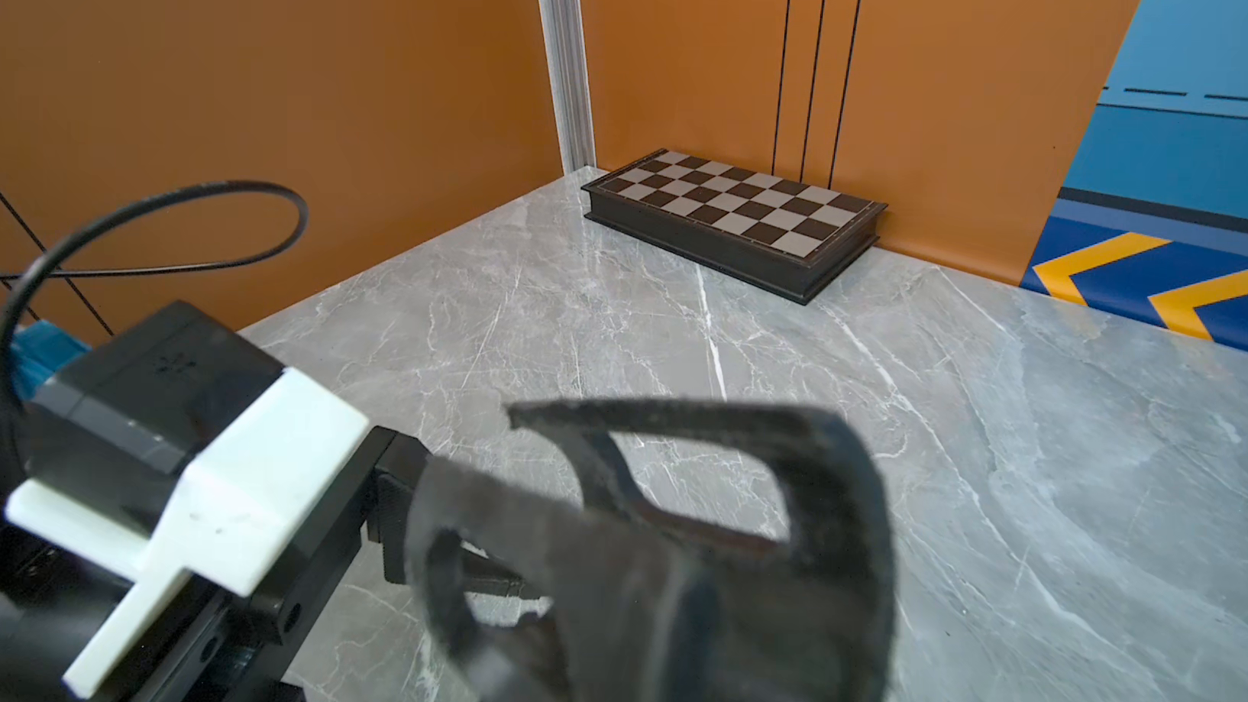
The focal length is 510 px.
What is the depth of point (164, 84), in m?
0.473
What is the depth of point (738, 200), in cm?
57.5
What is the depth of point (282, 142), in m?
0.553
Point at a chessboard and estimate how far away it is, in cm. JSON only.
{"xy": [769, 229], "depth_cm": 52.0}
